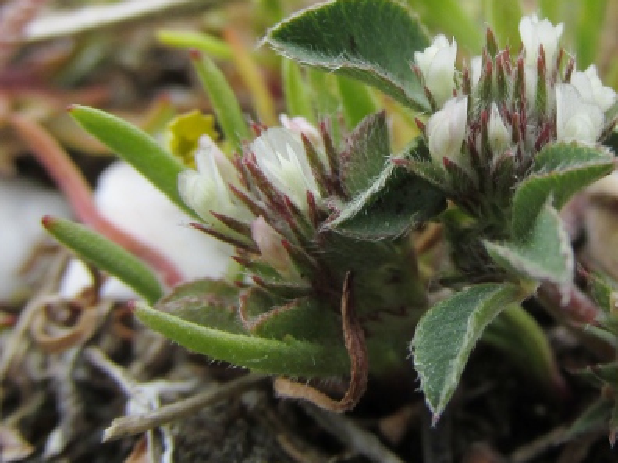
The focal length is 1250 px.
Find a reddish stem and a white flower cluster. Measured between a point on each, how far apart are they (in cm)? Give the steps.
Reddish stem: pixel (85, 195), depth ≈ 8.4 cm
White flower cluster: pixel (562, 100), depth ≈ 6.4 cm
Gap across the image ≈ 3.1 cm
Depth gap = 8.4 − 6.4 = 2.0 cm
Straight-line distance = √(gap across the image² + depth gap²) = √(3.1² + 2.0²) = 3.7 cm
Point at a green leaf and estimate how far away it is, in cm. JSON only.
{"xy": [250, 348], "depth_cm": 6.4}
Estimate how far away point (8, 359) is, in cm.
8.2
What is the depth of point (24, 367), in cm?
8.2
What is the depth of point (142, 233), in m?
0.083
